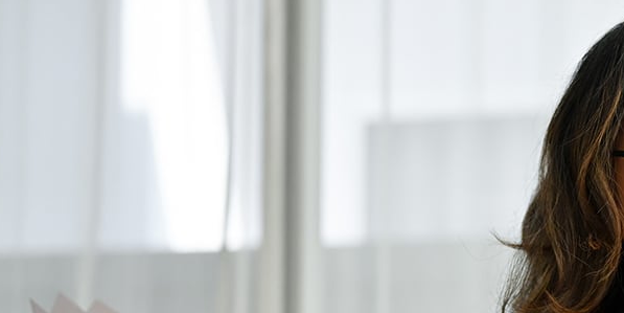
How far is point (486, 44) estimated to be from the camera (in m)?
2.80

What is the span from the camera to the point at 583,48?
272 cm

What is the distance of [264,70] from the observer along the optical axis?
296 centimetres

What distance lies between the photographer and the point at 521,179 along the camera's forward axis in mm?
2709

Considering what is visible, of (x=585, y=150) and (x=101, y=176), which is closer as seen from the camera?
(x=585, y=150)

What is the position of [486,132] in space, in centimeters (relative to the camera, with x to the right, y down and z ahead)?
(40, -6, 277)

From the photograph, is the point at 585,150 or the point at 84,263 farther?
the point at 84,263

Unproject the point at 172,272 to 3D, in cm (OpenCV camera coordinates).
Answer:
(-33, 28, 299)

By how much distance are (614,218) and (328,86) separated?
1552mm

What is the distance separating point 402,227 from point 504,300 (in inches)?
45.0

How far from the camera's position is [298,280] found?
291 centimetres

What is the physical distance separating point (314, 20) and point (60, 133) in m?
0.70

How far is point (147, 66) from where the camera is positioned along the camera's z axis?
3.07m

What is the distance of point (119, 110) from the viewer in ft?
10.1

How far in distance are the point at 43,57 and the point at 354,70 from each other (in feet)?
2.66

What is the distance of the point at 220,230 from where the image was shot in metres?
2.95

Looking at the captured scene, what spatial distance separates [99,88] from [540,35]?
1103 millimetres

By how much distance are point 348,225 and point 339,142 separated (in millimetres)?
198

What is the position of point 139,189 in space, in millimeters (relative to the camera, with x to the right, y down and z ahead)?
(-417, 83, 3043)

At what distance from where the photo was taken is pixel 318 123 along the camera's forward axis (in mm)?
2935

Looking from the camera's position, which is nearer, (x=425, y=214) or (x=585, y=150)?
(x=585, y=150)
